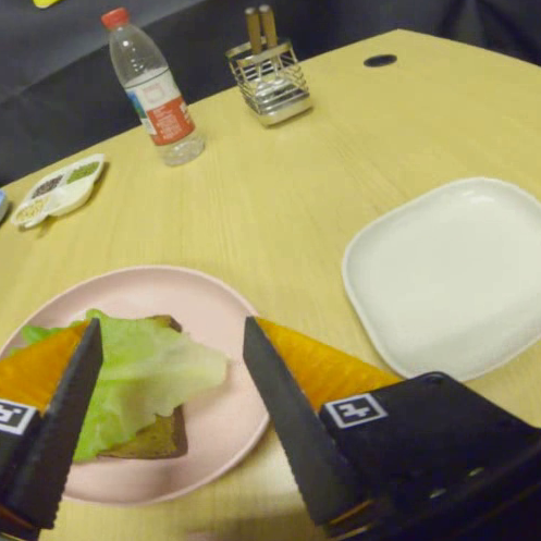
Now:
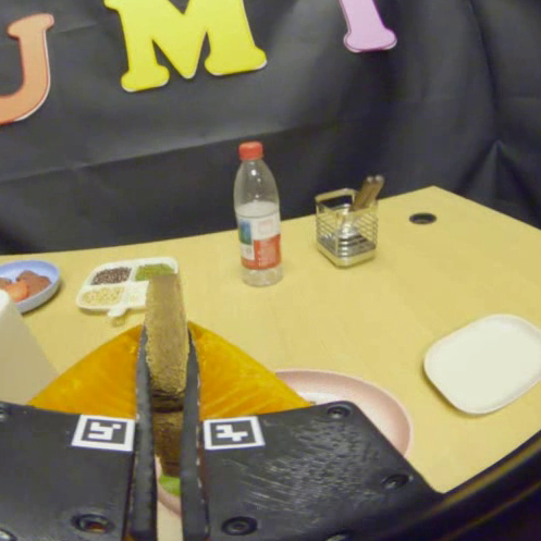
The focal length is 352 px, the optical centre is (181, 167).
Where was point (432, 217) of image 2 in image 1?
[392, 58]
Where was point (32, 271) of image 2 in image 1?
out of view
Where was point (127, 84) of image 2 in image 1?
[40, 1]
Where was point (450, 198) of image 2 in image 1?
[416, 38]
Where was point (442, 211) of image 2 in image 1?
[405, 51]
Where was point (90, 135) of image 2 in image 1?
[20, 60]
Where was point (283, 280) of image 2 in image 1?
[204, 152]
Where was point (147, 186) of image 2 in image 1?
[88, 92]
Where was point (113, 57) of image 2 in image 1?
out of view
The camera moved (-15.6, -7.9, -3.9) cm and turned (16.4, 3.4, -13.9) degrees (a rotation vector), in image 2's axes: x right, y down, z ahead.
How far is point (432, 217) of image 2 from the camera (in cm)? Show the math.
Match in image 1: (392, 58)
Lens distortion: too large to triangulate
Depth by eye ≈ 52.5 cm
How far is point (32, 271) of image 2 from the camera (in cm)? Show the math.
Match in image 1: out of view, so can't triangulate
Depth by eye ≈ 60.4 cm
